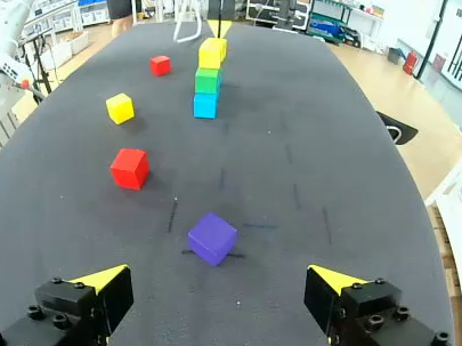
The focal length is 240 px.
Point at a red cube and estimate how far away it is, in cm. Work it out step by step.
Position in the image: (130, 167)
Edges: (126, 188), (133, 149)
Apparent size = √((133 - 126)² + (188 - 149)²) = 40 px
Physical size ≈ 4.2 cm
Distance from the camera = focal length · physical size / apparent size = 240 · 4.2 / 40 = 25.2 cm
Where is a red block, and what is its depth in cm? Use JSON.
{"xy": [160, 66], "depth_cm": 40.8}
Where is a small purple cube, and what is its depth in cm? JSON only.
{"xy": [211, 239], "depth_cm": 18.8}
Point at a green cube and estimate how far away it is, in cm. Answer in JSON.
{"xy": [205, 78], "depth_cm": 30.2}
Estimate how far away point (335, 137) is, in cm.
32.9
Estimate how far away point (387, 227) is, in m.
0.235
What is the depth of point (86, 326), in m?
0.059
